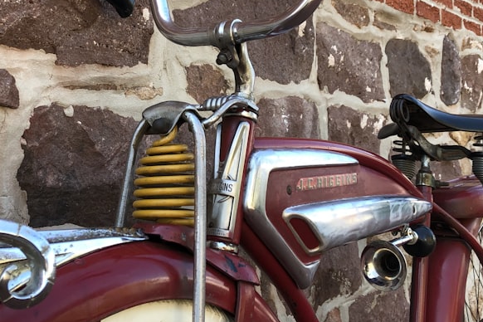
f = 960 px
The yellow coil spring @ (165, 182) measures 2.4 inches across.
From the viewpoint of this photo, the yellow coil spring @ (165, 182) is 38.8 inches away.
At full length, the yellow coil spring @ (165, 182) measures close to 3.9 inches.
